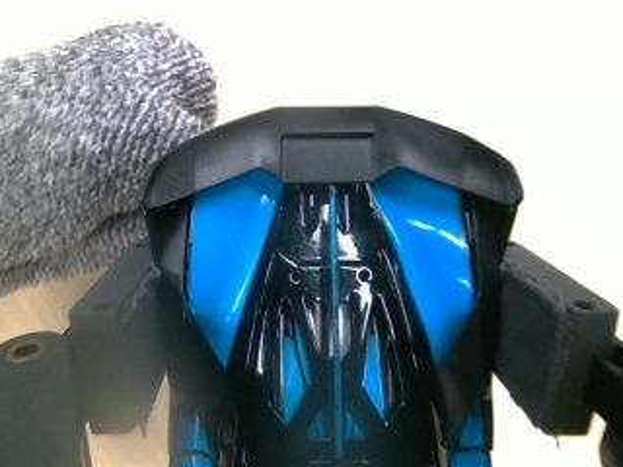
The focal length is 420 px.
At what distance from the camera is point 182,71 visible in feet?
0.343

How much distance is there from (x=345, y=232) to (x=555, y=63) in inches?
9.50

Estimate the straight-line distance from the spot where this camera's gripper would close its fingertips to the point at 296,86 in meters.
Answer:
0.165

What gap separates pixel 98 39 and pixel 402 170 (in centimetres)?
8.2

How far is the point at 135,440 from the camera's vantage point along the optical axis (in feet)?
0.512

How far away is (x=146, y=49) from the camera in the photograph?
0.102 meters

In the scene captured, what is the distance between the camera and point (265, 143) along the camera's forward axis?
7.4cm

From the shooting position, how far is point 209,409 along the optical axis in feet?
0.239

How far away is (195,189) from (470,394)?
0.193 feet

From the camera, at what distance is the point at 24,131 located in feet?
0.311

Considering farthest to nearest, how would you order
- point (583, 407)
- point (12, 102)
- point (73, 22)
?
point (73, 22) → point (12, 102) → point (583, 407)

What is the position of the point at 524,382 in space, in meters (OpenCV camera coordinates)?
(0.036, 0.025, 0.075)

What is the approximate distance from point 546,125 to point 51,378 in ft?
0.813

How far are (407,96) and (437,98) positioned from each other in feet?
0.052

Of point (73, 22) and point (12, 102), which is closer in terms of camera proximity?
point (12, 102)

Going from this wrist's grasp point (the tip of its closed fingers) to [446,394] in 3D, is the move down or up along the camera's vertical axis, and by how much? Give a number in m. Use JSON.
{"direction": "down", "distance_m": 0.021}

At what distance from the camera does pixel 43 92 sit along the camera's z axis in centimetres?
9.5

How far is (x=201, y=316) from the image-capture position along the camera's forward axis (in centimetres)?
7.3

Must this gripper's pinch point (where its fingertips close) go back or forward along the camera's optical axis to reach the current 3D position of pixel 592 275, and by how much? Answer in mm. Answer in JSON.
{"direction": "forward", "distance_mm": 74}

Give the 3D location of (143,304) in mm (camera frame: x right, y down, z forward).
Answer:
(-28, 12, 68)

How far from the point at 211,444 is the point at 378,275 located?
0.042m

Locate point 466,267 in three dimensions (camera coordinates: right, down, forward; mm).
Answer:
(27, 6, 76)

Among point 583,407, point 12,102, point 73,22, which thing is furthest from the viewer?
point 73,22

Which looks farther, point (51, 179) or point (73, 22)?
point (73, 22)

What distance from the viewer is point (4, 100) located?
0.094 m

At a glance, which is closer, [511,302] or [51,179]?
[511,302]

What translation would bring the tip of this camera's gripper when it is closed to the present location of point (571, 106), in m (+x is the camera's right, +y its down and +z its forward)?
(0.138, -0.075, 0.123)
